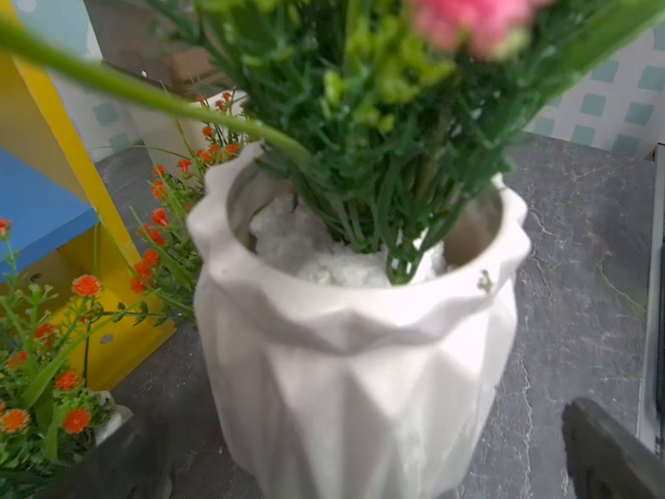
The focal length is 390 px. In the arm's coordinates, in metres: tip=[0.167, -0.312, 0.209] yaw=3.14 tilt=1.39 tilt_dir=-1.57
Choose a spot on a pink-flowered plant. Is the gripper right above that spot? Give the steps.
Pink-flowered plant: pixel (356, 383)
Where the gripper would land: (364, 427)
Gap right in the image: about 0.000 m
Gap up in the image: about -0.006 m (measured in the arm's xy plane; from this camera angle, the point appears above the landing spot)
Image right, in the arm's axes = (cos(yaw), sin(yaw)) = (cos(3.14), sin(3.14)) = (-1.000, 0.002)
Image up, in the arm's axes = (-sin(yaw), cos(yaw)) = (-0.002, -1.000)
Move = gap right * image right + gap up * image up = 0.000 * (-1.000, 0.002) + (-0.006) * (-0.002, -1.000) = (0.000, 0.006) m
Target = tip + move = (0.167, -0.312) + (0.000, 0.006) = (0.167, -0.306) m
Distance to move = sqrt(0.000^2 + 0.006^2) = 0.006 m
Lined up (within 0.02 m)? 0.006 < 0.02, so yes
